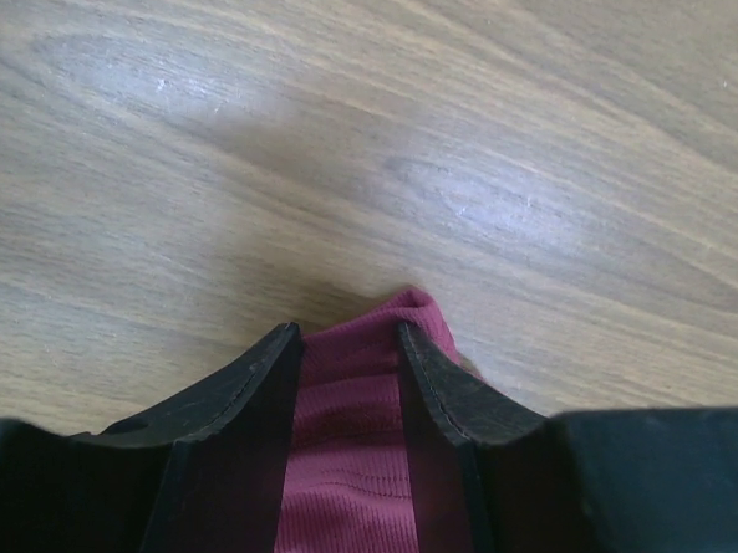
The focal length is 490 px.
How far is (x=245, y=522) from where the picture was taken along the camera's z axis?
0.271 feet

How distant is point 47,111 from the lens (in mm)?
127

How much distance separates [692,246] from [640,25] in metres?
0.07

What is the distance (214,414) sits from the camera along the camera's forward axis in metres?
0.08

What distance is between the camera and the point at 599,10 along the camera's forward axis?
0.14m

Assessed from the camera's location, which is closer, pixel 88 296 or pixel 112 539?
pixel 112 539

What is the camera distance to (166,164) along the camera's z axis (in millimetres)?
135

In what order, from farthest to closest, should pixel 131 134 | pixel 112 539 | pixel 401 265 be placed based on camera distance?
pixel 401 265, pixel 131 134, pixel 112 539

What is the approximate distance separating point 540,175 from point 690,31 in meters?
0.06

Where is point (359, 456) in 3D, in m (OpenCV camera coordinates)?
(-0.003, 0.058, 0.157)

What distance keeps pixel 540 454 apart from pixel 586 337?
147 mm

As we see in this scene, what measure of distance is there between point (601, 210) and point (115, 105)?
14.9 cm

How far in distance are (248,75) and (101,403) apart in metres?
0.11

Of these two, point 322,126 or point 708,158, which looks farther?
point 708,158

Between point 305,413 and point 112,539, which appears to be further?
point 305,413

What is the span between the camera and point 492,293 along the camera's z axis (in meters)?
0.16

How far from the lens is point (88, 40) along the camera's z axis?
0.410 feet

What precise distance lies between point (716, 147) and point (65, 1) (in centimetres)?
19.7

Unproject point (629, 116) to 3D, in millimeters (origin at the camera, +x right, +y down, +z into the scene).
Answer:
(82, -50, 152)

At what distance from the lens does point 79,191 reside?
134 millimetres

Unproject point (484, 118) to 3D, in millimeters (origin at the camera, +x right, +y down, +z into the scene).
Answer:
(35, -47, 145)

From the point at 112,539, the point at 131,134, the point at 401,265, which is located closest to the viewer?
the point at 112,539

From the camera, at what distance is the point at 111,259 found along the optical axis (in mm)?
139
